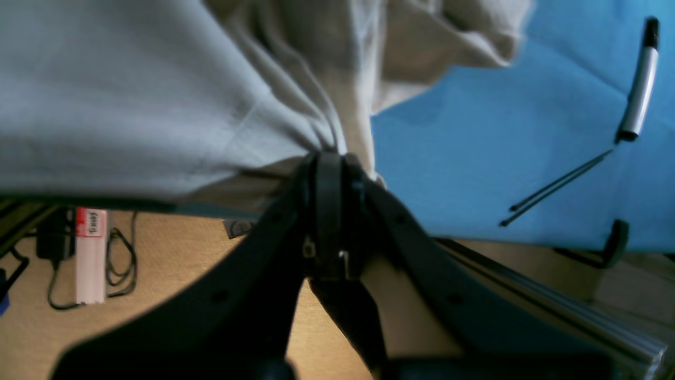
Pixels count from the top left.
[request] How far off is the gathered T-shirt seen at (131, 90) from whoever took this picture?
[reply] About 4.7 inches
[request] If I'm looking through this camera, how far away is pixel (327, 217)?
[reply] About 3.7 inches
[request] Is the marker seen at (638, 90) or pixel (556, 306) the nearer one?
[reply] The marker seen at (638, 90)
